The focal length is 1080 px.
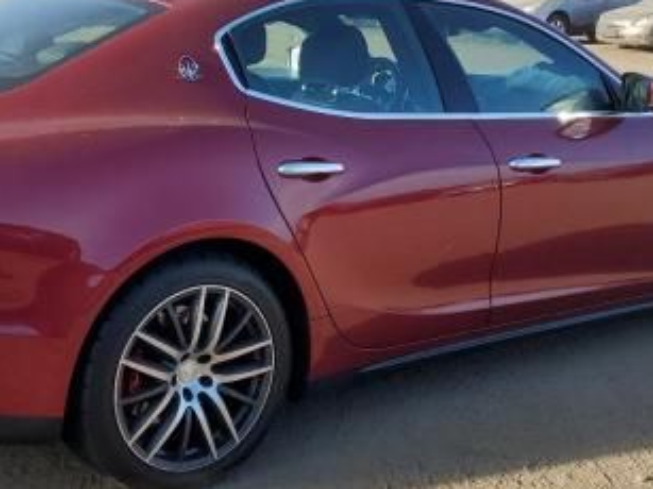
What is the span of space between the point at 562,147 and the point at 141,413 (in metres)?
1.97

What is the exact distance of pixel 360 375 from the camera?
3819 millimetres

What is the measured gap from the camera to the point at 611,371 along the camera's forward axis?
4.56m

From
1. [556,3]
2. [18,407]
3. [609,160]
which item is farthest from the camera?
[556,3]

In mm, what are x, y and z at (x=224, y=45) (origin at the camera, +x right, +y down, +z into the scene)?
(-331, -644, 3459)

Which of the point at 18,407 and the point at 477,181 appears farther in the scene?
the point at 477,181

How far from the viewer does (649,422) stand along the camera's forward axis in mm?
4112

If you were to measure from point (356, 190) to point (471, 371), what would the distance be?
1.26 meters

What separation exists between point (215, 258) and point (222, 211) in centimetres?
16

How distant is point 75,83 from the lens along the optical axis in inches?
123

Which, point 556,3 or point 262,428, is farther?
point 556,3

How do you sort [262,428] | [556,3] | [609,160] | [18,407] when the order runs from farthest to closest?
[556,3], [609,160], [262,428], [18,407]

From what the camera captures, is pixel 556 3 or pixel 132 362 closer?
pixel 132 362

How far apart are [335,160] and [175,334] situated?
0.78m

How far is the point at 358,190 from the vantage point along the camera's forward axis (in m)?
3.55

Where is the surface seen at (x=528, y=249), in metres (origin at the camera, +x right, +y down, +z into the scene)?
(0.76, 0.02, 4.13)

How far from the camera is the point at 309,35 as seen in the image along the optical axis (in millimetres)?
3748

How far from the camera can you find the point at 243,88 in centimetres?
343

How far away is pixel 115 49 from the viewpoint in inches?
129

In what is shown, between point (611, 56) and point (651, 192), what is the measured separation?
61.2ft

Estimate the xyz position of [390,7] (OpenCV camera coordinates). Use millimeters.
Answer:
(234, -877, 3975)

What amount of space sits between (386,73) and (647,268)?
1578mm

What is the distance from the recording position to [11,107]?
3006 millimetres
